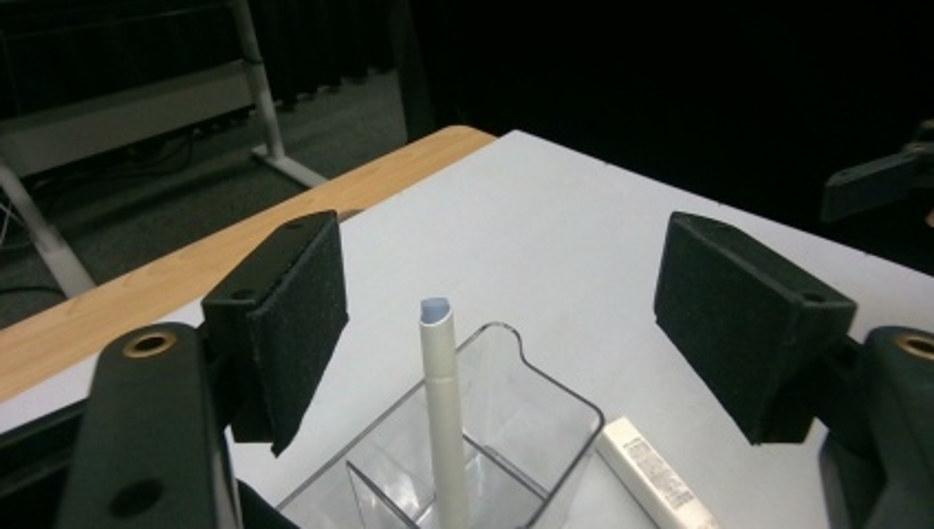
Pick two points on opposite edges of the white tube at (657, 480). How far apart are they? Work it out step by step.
Actual size: about 2.4 cm
Endpoints: (638, 496), (673, 467)
Size in the image = sqrt((673 - 638)^2 + (496 - 467)^2) = 45 px
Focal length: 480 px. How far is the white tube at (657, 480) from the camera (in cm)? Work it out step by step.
Distance from the camera = focal length * actual size / size in the image = 480 * 2.4 / 45 = 25.6 cm
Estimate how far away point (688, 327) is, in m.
0.101
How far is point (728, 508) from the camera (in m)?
0.249
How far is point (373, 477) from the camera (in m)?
0.179
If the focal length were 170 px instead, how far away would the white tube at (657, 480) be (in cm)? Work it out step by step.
Distance from the camera = focal length * actual size / size in the image = 170 * 2.4 / 45 = 9.1 cm
